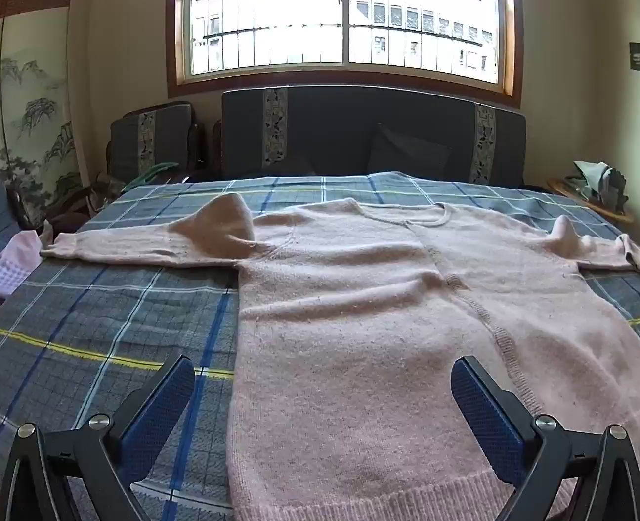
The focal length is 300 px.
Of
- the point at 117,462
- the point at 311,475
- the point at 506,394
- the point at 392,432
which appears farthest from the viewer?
the point at 392,432

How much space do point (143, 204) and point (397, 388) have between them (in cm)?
62.0

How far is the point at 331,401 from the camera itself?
202 mm

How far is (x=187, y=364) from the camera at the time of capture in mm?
105

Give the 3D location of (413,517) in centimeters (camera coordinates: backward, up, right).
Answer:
(-12.2, -14.7, 5.4)

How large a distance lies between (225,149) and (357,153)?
64.6 cm

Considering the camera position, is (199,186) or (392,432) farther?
(199,186)

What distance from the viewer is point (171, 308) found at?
0.297 meters

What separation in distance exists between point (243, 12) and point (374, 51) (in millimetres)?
846

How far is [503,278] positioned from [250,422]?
0.319m

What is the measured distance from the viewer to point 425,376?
0.212 meters

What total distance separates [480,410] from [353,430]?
123 millimetres

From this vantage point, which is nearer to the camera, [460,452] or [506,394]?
[506,394]

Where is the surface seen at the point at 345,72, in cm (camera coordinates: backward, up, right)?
(-136.6, 97.3, 12.9)

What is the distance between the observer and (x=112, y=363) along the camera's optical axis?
22.5 centimetres

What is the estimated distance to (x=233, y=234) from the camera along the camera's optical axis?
377mm

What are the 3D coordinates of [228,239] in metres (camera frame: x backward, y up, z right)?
(-0.372, 0.026, -0.115)

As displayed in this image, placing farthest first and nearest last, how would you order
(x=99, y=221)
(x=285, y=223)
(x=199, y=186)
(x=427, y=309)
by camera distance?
(x=199, y=186), (x=99, y=221), (x=285, y=223), (x=427, y=309)

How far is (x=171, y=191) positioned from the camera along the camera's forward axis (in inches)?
25.55

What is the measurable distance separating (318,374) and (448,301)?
6.12 inches

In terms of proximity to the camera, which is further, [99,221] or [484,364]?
[99,221]

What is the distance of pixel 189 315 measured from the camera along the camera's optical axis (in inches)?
11.33

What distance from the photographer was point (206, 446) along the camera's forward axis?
0.563ft
